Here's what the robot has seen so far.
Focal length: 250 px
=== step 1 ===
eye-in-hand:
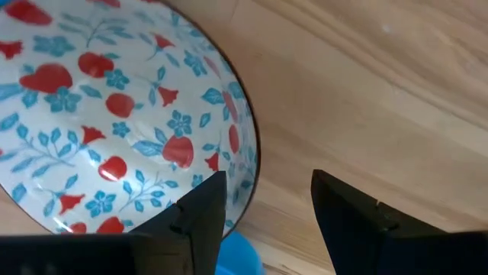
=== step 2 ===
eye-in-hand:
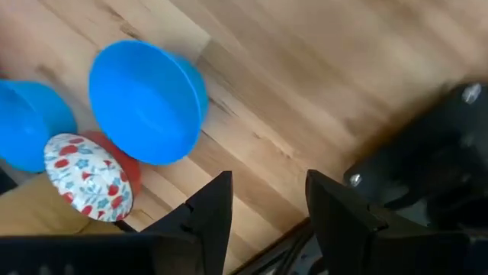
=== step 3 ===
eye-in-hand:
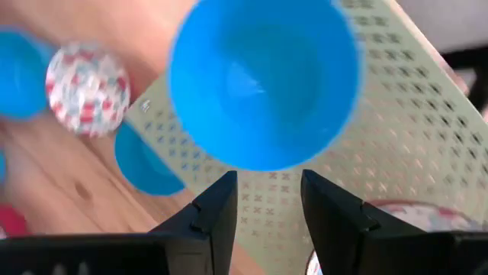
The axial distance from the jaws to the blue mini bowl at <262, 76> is seventy-two millimetres.
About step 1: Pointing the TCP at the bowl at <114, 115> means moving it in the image up.
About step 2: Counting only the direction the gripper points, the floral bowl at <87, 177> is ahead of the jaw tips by one hundred thirty-six millimetres.
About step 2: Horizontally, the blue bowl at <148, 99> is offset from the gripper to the left.
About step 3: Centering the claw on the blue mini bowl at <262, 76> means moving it zero millimetres to the left and thirty-six millimetres up.
